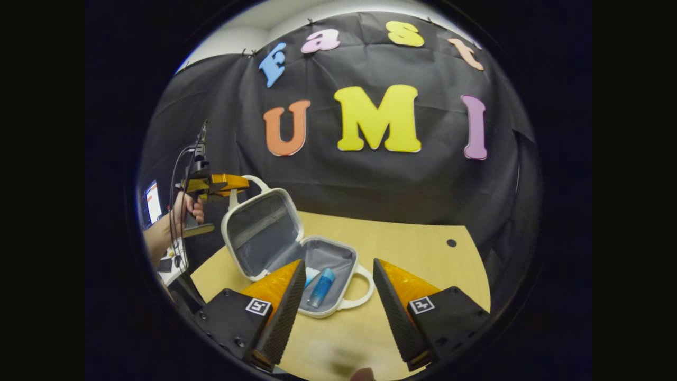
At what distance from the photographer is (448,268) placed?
0.500 meters

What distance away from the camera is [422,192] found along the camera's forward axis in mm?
728

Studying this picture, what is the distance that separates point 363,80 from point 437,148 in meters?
0.472

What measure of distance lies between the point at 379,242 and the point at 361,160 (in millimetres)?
416

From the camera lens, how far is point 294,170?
89.1cm

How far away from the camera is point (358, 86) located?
0.597 metres

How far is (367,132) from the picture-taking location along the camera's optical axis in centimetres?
69.4

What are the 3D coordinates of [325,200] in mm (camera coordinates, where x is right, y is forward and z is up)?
(-57, 908, 40)

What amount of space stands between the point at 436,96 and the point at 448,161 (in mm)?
334

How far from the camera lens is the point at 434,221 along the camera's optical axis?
2.524ft

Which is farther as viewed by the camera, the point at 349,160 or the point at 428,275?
the point at 349,160

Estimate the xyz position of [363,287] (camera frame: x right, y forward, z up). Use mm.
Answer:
(85, 478, -282)

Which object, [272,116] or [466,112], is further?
[272,116]

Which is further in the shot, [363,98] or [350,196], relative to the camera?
[350,196]

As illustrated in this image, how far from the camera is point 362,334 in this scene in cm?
32.3

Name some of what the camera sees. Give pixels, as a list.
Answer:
- open suitcase [275, 232]
- blue bottle [321, 287]

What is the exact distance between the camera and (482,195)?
2.013 ft

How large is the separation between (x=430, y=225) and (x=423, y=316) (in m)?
0.809
